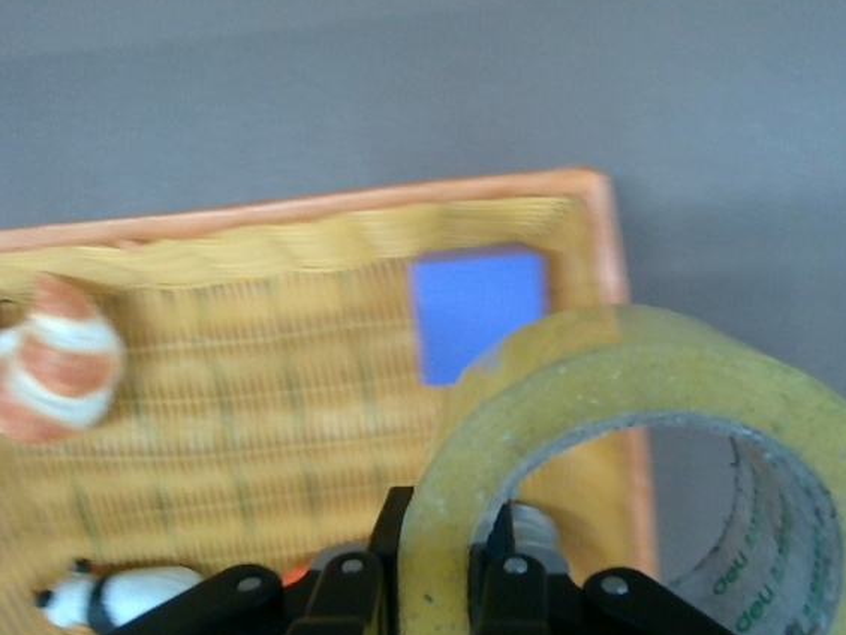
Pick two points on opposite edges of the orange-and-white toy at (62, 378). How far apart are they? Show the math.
Physical size: about 8.3 cm
Edges: (62, 280), (62, 436)
Size in the image = 436 - 280 = 156 px
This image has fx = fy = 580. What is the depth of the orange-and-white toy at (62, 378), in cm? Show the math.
Distance from the camera = focal length * physical size / size in the image = 580 * 8.3 / 156 = 30.9 cm
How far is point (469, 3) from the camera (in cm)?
31.6
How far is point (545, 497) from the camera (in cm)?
35.8
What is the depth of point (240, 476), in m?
0.35
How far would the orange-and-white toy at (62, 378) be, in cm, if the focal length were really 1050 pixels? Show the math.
Distance from the camera = focal length * physical size / size in the image = 1050 * 8.3 / 156 = 55.9 cm
